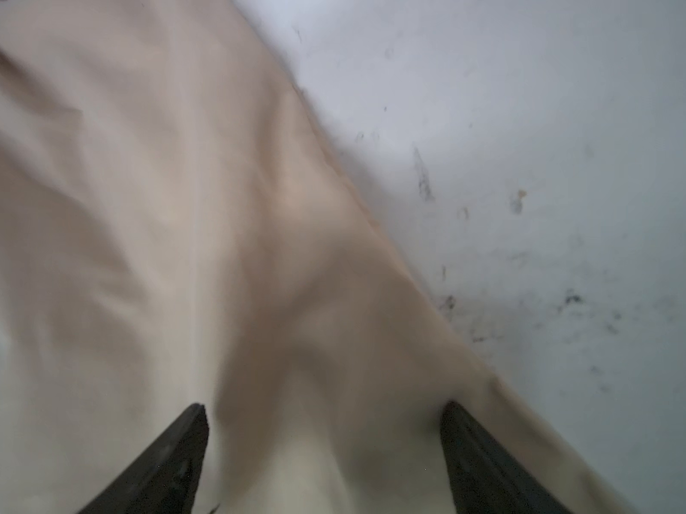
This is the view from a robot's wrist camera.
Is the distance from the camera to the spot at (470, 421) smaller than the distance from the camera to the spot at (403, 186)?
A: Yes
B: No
A
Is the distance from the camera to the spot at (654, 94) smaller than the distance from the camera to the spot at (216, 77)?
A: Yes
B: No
A
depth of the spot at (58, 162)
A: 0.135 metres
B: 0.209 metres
A
